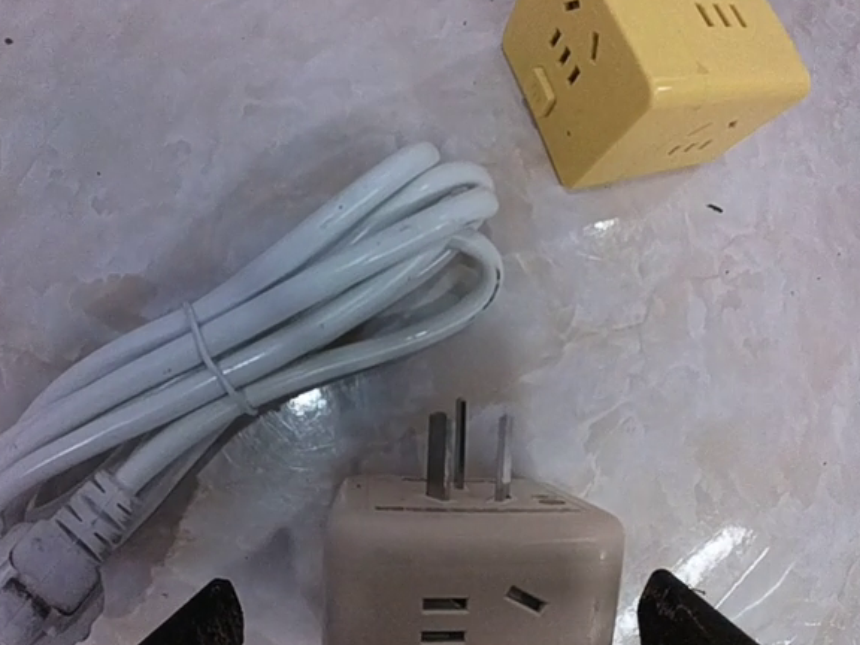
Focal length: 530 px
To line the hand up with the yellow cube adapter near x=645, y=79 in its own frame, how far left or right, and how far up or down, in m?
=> 0.044 m to the right, 0.095 m up
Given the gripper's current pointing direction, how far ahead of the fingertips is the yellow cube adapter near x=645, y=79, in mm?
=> 48 mm
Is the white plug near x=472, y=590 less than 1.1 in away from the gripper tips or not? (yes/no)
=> Yes
